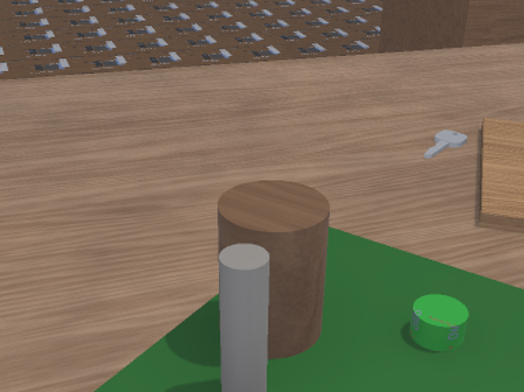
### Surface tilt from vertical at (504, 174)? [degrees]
Around 90 deg.

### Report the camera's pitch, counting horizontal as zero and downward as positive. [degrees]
Around 27 deg.

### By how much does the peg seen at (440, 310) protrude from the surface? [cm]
Around 1.1 centimeters.

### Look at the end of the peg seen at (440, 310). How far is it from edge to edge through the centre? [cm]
Around 2.1 centimeters.

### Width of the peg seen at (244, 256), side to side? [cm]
Around 1.5 centimeters.

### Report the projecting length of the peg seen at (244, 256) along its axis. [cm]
Around 5.4 centimeters.

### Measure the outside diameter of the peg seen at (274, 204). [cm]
Around 3.9 centimeters.

